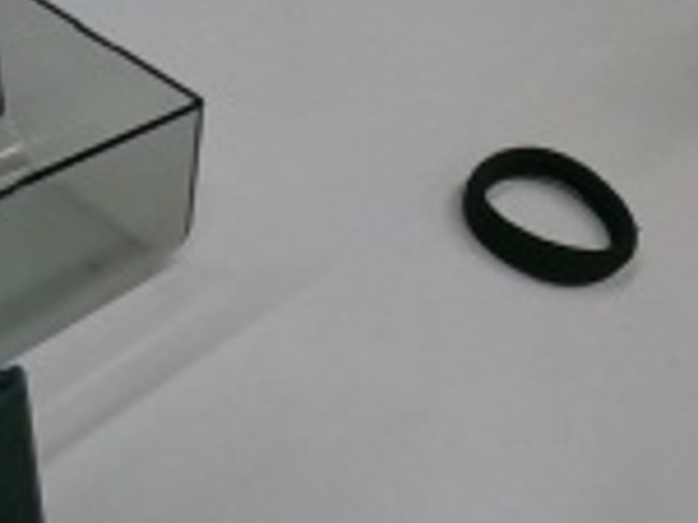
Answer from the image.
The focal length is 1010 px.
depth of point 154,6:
12.7 in
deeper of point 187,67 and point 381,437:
Point 187,67
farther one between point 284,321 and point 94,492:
Point 284,321
